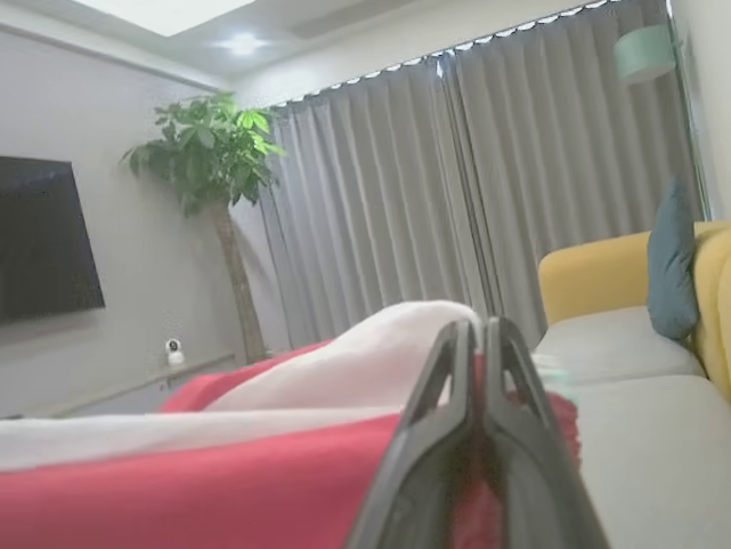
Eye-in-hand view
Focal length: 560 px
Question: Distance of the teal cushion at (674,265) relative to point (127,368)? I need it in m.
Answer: 2.64m

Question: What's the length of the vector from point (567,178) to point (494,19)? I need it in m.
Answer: 1.12m

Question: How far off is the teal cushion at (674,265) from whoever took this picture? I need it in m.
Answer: 1.50m

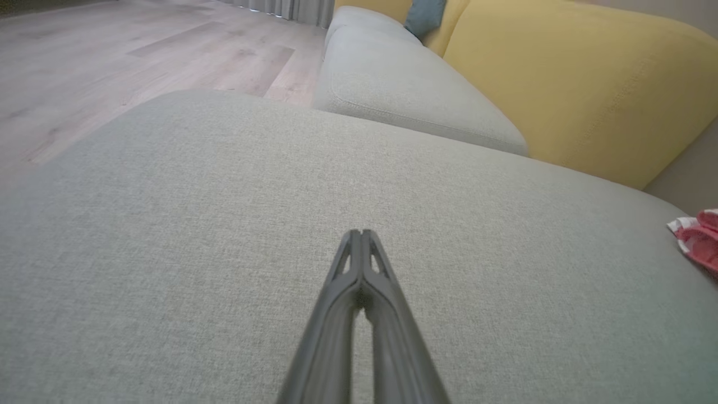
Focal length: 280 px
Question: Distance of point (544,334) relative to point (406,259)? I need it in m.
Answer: 0.12m

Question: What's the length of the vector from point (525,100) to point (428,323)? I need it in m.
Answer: 0.86m

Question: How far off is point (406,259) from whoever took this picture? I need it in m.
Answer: 0.23m

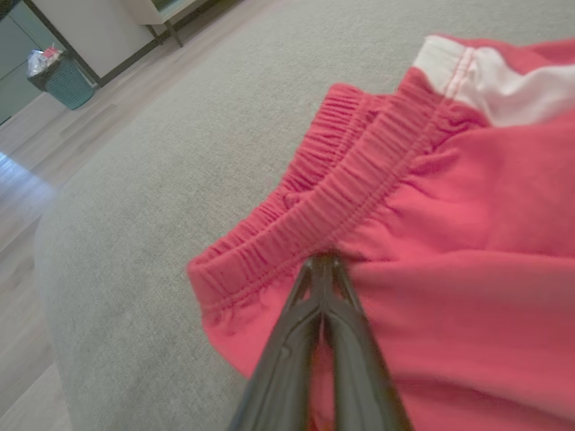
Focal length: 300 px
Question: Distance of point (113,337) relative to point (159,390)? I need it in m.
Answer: 0.06m

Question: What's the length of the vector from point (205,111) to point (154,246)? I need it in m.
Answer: 0.16m

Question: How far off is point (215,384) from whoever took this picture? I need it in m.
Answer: 0.13m

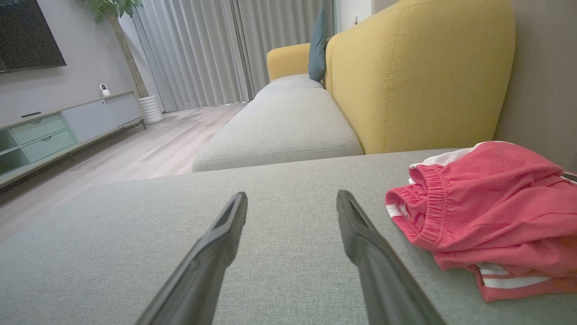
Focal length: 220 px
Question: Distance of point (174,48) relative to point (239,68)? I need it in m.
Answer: 1.06m

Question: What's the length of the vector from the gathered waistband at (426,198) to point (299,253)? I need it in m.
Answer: 0.15m

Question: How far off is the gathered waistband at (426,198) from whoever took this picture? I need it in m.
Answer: 0.23m

